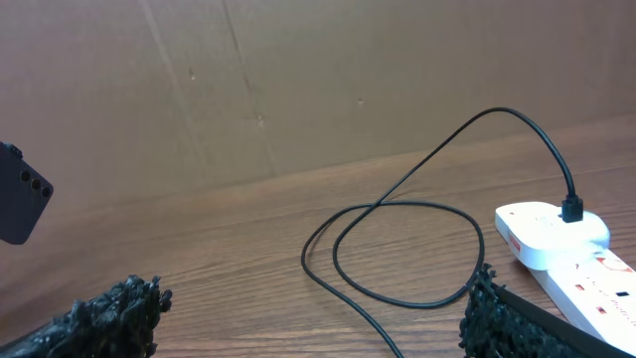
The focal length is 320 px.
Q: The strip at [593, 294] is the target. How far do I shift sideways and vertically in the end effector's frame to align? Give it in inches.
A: Right 8.4 in, down 4.5 in
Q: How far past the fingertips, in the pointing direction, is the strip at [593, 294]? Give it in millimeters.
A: 117 mm
